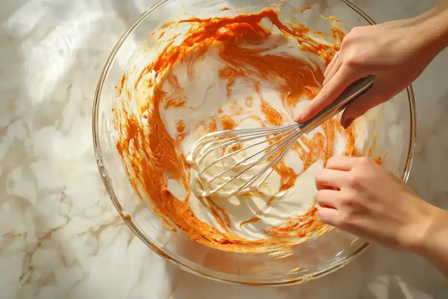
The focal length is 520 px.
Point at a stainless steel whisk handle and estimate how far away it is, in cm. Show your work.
Location: (338, 103)
Endpoints: (302, 131), (374, 76)
Size in pixels = √((374 - 302)² + (131 - 76)²) = 91 px
Actual size ≈ 8.8 cm
Depth = focal length · actual size / size in pixels = 520 · 8.8 / 91 = 50.3 cm
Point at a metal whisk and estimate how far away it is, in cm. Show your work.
Location: (260, 147)
Endpoints: (198, 181), (374, 81)
Size in pixels = √((374 - 198)² + (181 - 81)²) = 202 px
Actual size ≈ 23.1 cm
Depth = focal length · actual size / size in pixels = 520 · 23.1 / 202 = 59.5 cm
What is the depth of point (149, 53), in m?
0.596
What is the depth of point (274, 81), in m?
0.640
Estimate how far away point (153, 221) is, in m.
0.538
